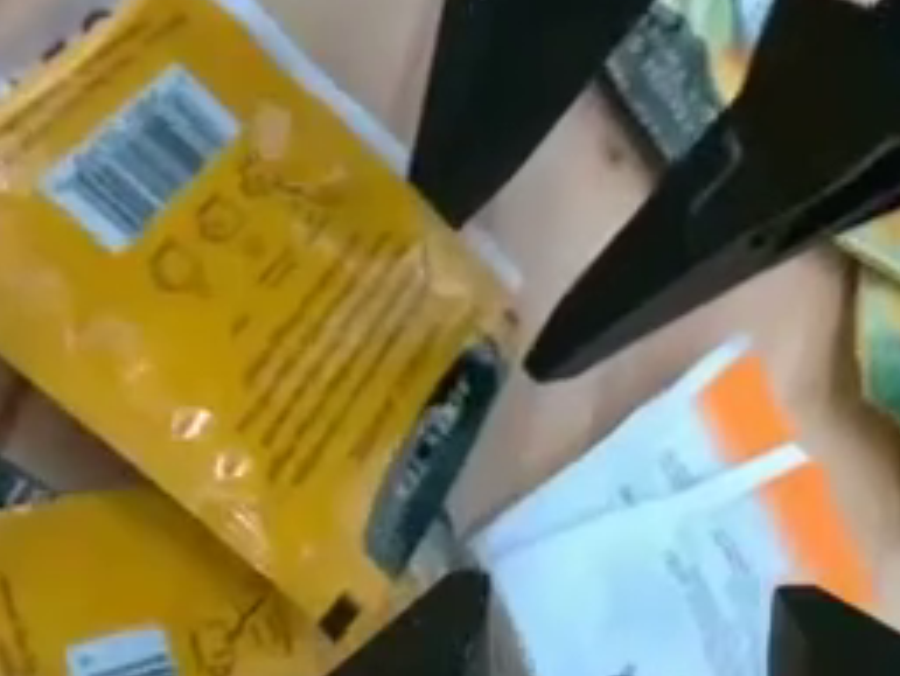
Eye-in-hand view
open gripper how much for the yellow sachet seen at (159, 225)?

Somewhere near 7.4cm.

